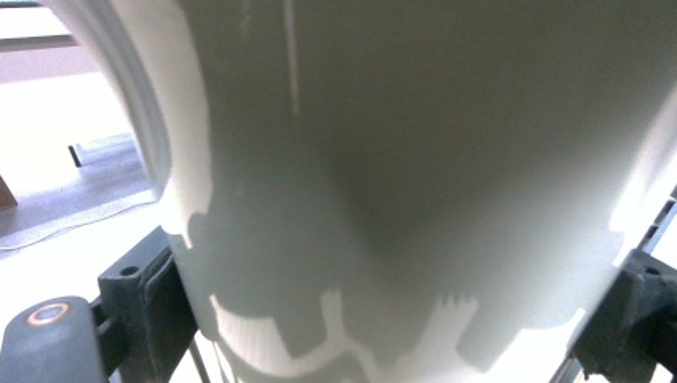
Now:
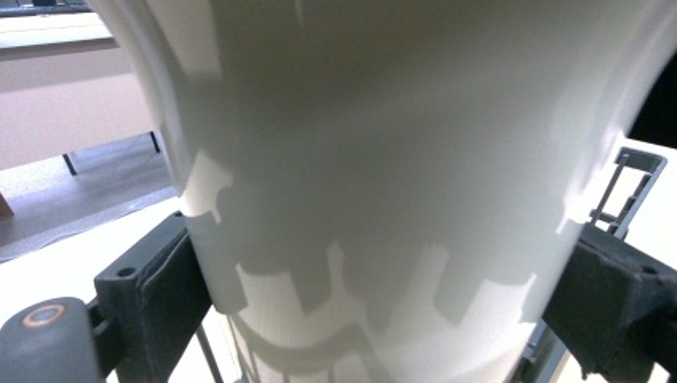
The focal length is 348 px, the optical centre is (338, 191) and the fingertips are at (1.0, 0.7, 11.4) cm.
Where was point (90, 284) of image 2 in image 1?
[94, 283]
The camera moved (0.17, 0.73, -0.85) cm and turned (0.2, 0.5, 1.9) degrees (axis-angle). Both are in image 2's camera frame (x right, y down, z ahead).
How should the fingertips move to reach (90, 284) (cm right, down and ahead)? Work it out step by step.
In image 1: (94, 283)
Lens distortion: small
Without the rotation = (94, 283) rotated by (-0.2, -0.5, -1.9) degrees = (92, 293)
Shift in y = 293 - 284 = 9 px, too small to triangulate
Depth by eye ≈ 26.1 cm
Right of the camera ≈ -18.9 cm
Down from the camera ≈ 7.1 cm
Offset = (right, down, depth) - fingertips = (-18.9, 7.1, 26.1) - (1.0, 0.7, 11.4) = (-19.9, 6.4, 14.7) cm
Is that point where the fingertips would close? no
